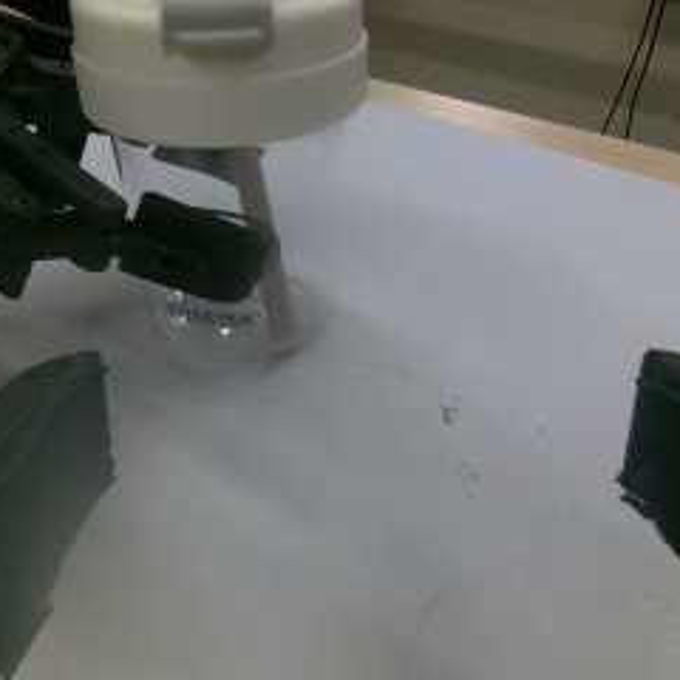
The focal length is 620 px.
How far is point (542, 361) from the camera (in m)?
0.220
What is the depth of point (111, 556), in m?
0.162
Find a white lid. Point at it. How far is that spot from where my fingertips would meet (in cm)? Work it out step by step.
Where the fingertips would meet: pixel (362, 375), depth ~ 11.2 cm
White lid: pixel (208, 75), depth ~ 14.3 cm
Ahead = object depth - fingertip depth = 14.3 - 11.2 = 3.1 cm
Right of the fingertips ~ -3.3 cm
Down from the fingertips ~ -6.8 cm
Distance = sqrt(ahead**2 + right**2 + down**2) = sqrt(3.1**2 + (-3.3)**2 + (-6.8)**2) = 8.2 cm
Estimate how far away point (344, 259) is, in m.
0.272
